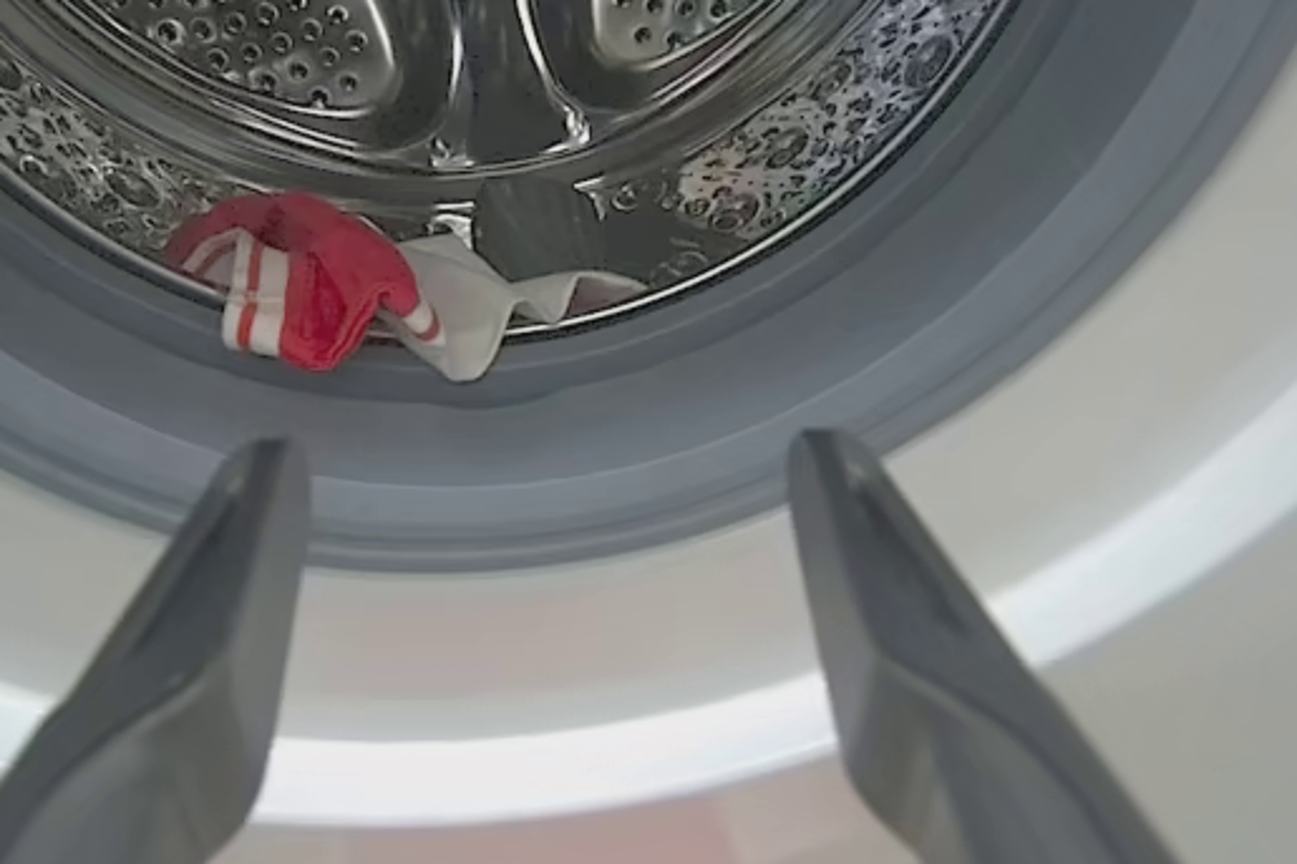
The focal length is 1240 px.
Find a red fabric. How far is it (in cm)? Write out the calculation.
Location: (295, 306)
Edge pixels: (227, 307), (388, 239)
Span in pixels = √((388 − 227)² + (307 − 239)²) = 175 px
Physical span ≈ 4.4 cm
Distance = focal length × physical span / span in pixels = 1240 × 4.4 / 175 = 31.2 cm
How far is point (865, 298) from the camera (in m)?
0.282
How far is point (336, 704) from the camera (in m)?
0.315
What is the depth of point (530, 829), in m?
0.323
